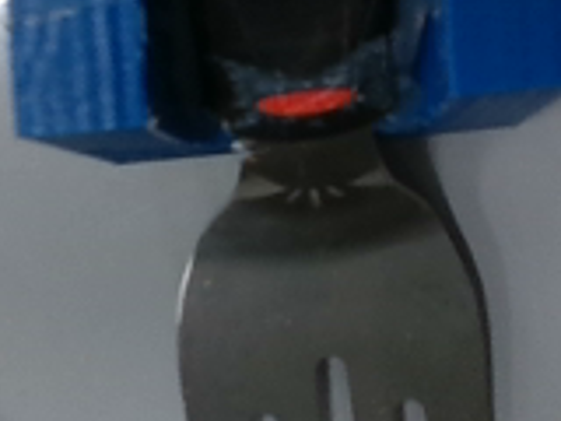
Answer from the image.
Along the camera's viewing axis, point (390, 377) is 5.9 inches out.
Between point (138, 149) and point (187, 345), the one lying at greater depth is point (187, 345).
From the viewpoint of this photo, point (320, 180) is 5.4 inches away.
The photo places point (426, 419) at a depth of 6.0 inches.
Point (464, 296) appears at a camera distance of 5.7 inches.
